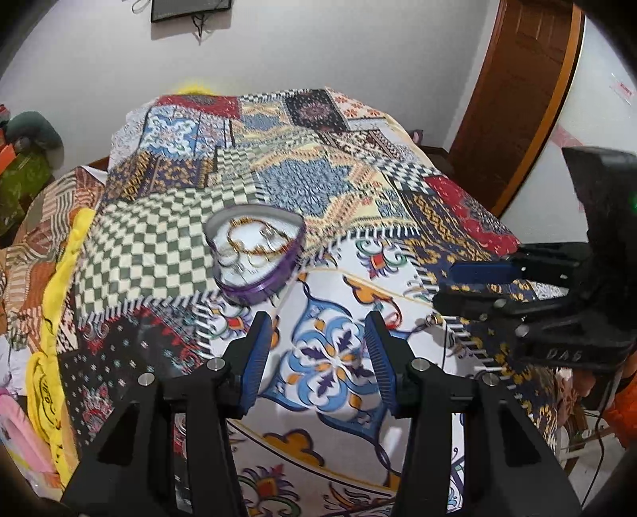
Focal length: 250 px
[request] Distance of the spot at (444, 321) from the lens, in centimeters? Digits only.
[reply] 17.7
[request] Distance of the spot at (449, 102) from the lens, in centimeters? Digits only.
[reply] 154.4
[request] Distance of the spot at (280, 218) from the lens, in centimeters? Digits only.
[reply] 24.1
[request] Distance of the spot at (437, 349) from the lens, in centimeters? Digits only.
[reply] 15.8
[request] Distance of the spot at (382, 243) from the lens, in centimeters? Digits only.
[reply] 22.7
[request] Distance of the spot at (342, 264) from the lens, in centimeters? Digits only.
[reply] 20.9
